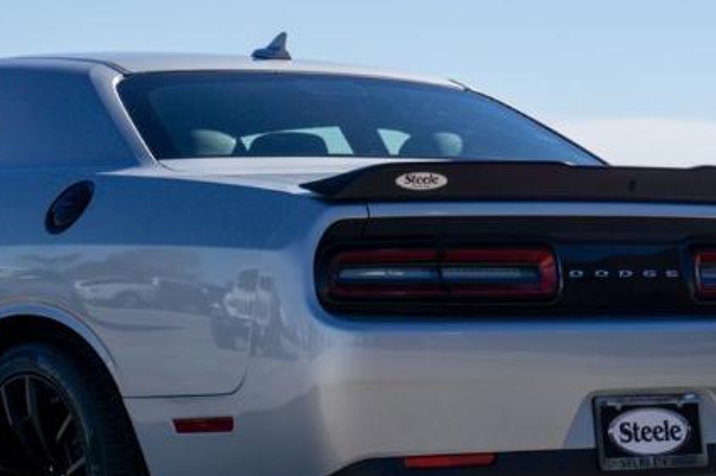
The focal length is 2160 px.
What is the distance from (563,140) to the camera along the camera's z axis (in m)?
6.58

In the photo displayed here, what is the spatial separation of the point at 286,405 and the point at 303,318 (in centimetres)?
21

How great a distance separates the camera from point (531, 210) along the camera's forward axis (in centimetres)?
507

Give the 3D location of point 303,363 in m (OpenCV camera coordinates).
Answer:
(-0.12, 0.28, 4.83)

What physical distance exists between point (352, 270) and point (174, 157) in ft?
2.85

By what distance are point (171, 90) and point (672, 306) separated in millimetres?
1535

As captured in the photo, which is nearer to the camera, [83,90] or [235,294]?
[235,294]

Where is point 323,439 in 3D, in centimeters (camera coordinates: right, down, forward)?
(-8, 45, 485)

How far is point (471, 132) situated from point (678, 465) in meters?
1.43

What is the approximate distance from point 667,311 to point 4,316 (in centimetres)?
170

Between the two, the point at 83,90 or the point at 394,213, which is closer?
the point at 394,213

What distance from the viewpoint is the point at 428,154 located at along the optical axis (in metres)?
6.09

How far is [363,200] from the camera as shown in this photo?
194 inches

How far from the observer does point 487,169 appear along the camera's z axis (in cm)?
501

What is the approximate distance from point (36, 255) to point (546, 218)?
1330 millimetres

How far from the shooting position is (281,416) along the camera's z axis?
4.89m

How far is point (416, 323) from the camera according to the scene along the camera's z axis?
4.90m

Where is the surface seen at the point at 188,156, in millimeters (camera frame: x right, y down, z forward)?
(-439, -213, 5608)

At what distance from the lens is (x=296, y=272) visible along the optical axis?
15.8ft

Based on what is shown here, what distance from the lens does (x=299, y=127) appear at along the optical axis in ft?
19.5
